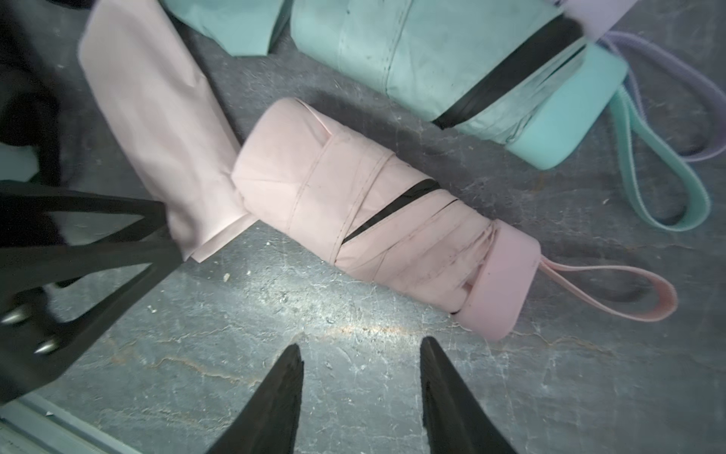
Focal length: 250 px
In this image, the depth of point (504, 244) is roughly 11.4 centimeters.
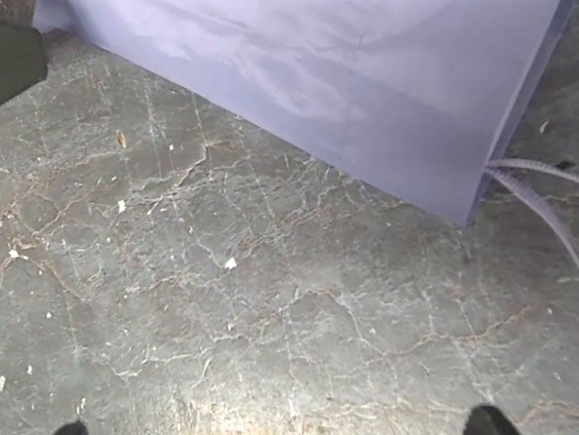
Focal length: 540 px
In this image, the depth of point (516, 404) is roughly 16.3 centimeters.
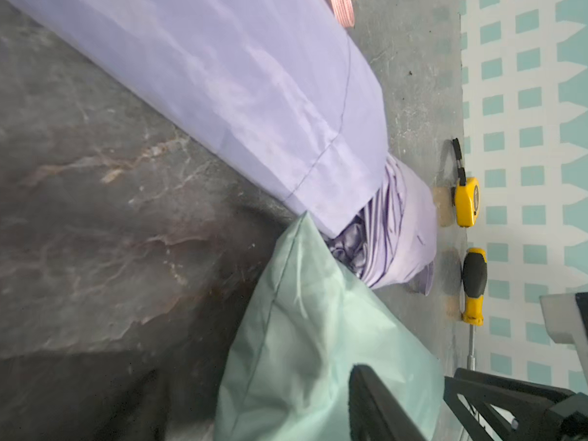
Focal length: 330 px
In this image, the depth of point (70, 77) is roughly 7.3 centimeters.
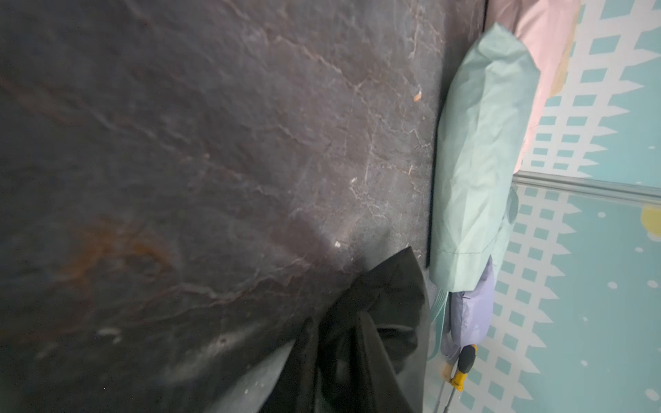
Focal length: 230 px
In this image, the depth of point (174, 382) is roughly 6.4 centimeters.
